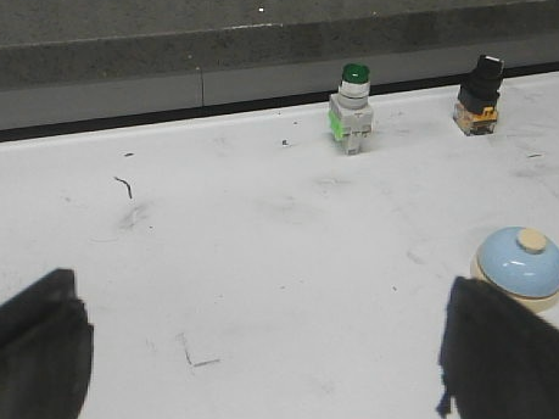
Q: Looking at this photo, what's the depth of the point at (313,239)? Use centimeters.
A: approximately 47.7 centimeters
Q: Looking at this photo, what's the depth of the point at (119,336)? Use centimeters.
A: approximately 40.5 centimeters
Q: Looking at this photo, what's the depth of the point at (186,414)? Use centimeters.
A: approximately 36.7 centimeters
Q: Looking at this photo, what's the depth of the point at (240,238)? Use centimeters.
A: approximately 47.5 centimeters
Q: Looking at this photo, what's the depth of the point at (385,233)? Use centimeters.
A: approximately 48.6 centimeters
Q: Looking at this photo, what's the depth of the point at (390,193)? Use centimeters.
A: approximately 52.2 centimeters
